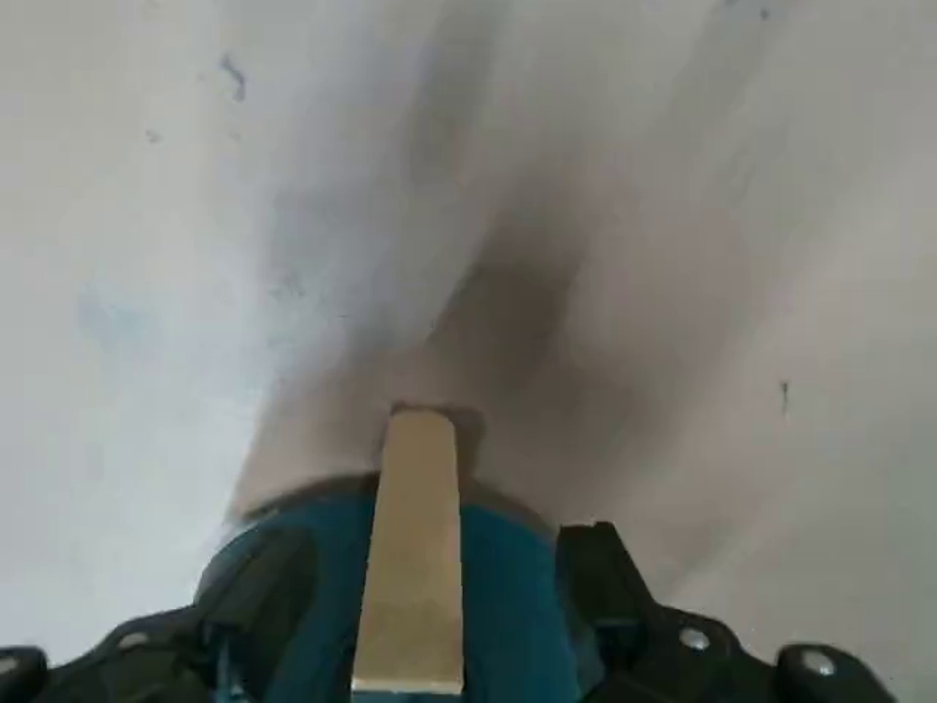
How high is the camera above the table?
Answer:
The camera is 201 millimeters above the table.
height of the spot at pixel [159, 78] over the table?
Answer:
Relative to the table, the height of the spot at pixel [159, 78] is 0 millimeters.
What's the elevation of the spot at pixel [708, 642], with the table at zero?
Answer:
Measured up from the table, the spot at pixel [708, 642] is at 157 millimeters.
